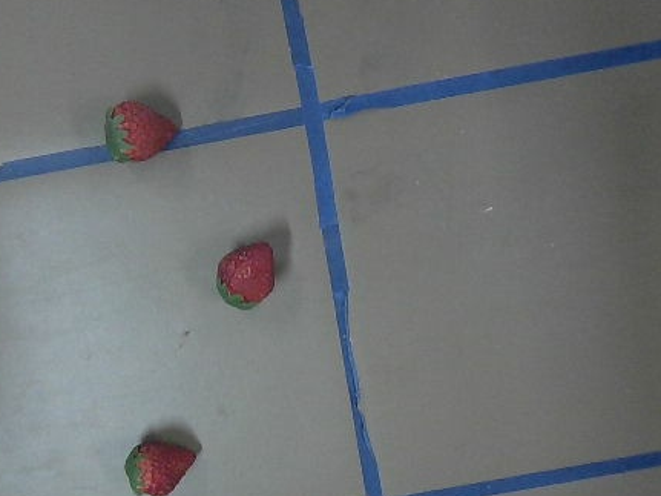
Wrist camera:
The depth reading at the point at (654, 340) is 16.8 inches.
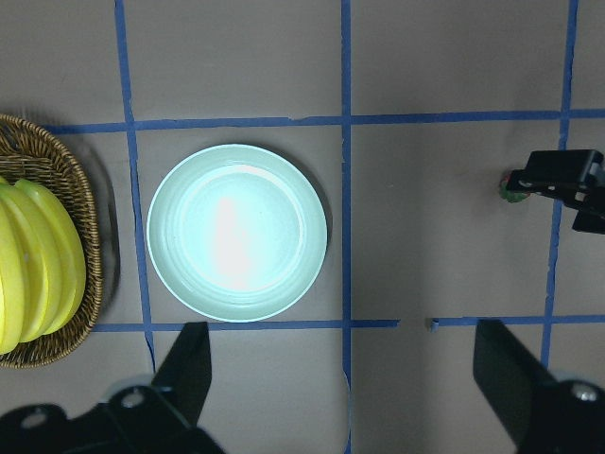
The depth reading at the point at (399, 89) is 18.8 inches.
